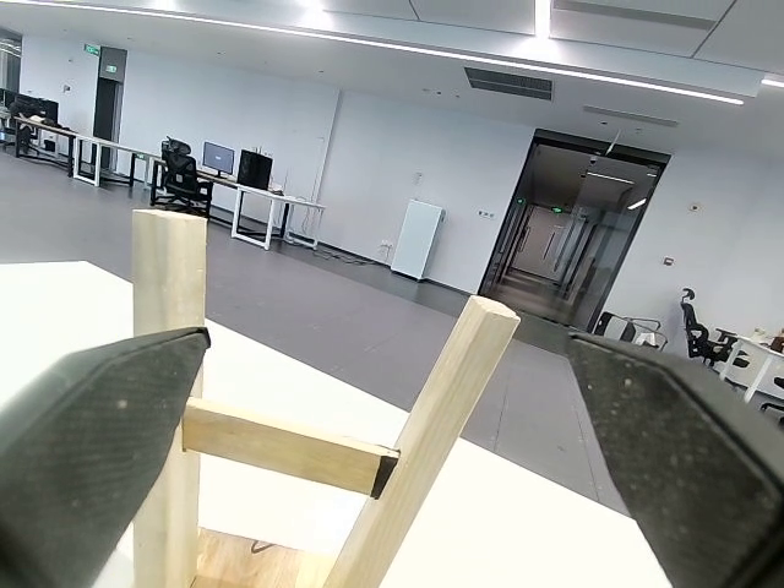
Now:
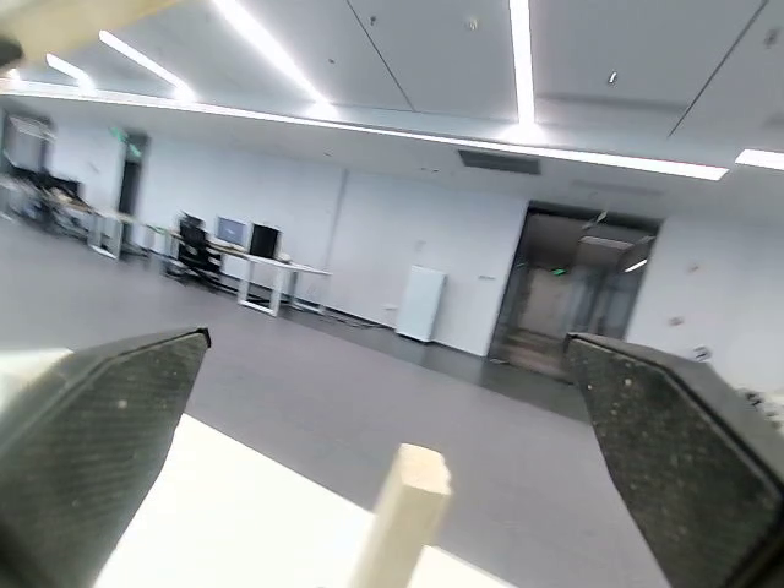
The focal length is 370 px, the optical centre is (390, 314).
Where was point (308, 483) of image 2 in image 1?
[335, 384]
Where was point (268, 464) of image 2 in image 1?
[297, 368]
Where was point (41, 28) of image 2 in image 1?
out of view
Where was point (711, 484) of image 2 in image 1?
on the gripper
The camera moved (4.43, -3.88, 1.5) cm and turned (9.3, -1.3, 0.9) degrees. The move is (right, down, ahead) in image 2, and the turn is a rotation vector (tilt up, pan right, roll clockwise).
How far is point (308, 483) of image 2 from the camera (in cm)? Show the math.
Same point in image 1: (335, 384)
Lens distortion: small
With the camera's turn undone = (335, 384) rotated by (-9.3, 1.3, -0.9) degrees = (343, 449)
Parallax in x = 343 - 308 = 35 px
Pixels from centre = 343 - 390 = -47 px
Depth = (focal length * move right - pixels from centre * move ahead) / parallax = (370 * 4.43 - (-47) * 1.5) / 35 = (1639.1 - (-70.5)) / 35 = 1709.6 / 35 = 48.8 cm
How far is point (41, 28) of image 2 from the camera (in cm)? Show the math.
Same point in image 1: out of view, so can't triangulate
Depth by eye ≈ 14.9 cm
